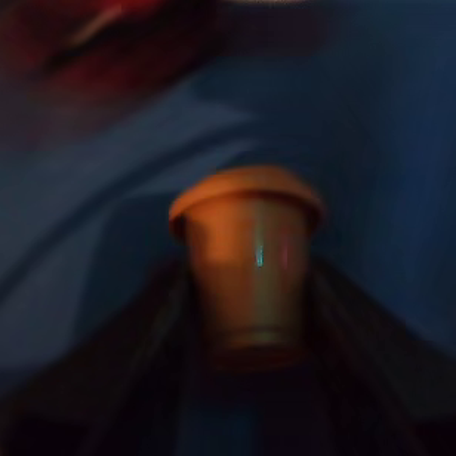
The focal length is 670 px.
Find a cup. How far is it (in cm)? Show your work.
Location: (247, 222)
Endpoints: (232, 170), (292, 362)
Size in the image = sqrt((292 - 232)**2 + (362 - 170)**2) = 201 px
Physical size ~ 3.5 cm
Distance = focal length * physical size / size in the image = 670 * 3.5 / 201 = 11.7 cm
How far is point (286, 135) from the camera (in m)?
0.17
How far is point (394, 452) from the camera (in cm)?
7.8
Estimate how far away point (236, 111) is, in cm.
17.0
